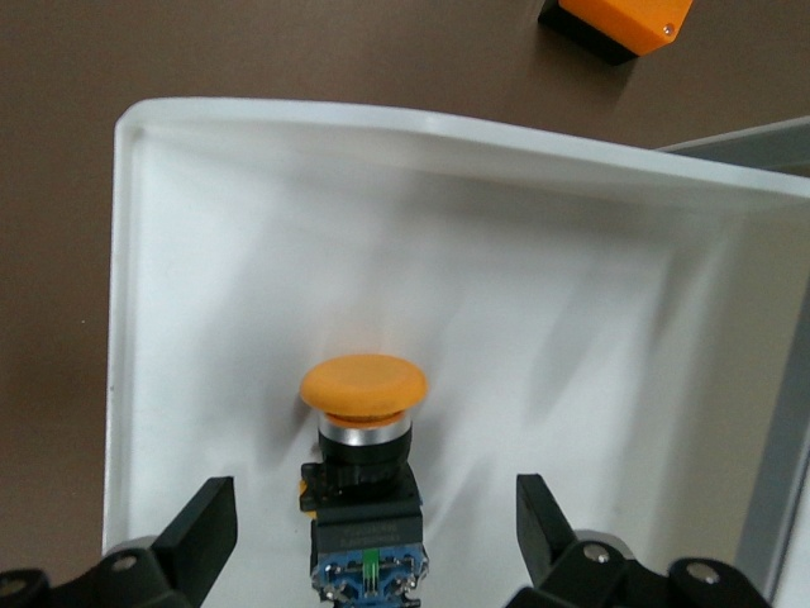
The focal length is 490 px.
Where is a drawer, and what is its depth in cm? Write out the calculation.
Pixel: (191, 253)
Opposite edges: (109, 350), (783, 371)
Size in the image = sqrt((783 - 109)^2 + (371 - 350)^2) = 674 px
Physical size: about 19.8 cm
Depth = focal length * physical size / size in the image = 490 * 19.8 / 674 = 14.4 cm
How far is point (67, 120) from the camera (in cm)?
31.7
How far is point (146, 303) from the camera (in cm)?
14.8
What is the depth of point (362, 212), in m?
0.15
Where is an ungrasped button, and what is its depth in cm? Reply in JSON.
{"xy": [363, 431], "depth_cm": 14.2}
